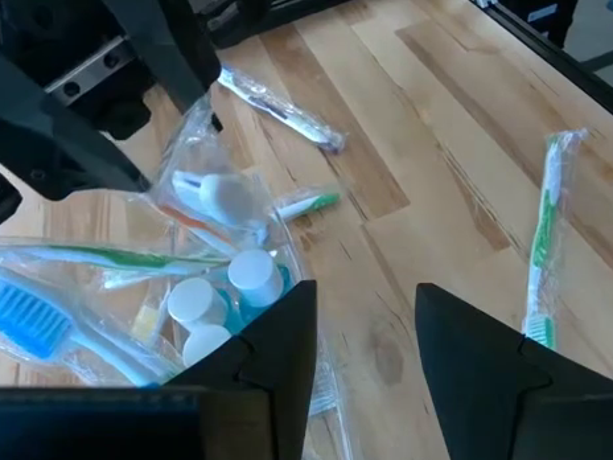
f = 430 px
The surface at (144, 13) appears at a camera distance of 166mm.
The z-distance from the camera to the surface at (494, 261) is 283mm.
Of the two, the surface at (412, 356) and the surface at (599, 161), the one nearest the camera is the surface at (412, 356).
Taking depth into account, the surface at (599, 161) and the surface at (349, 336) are 228mm apart.
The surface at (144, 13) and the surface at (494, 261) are 245mm apart.
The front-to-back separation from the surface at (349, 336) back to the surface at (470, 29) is 153mm.
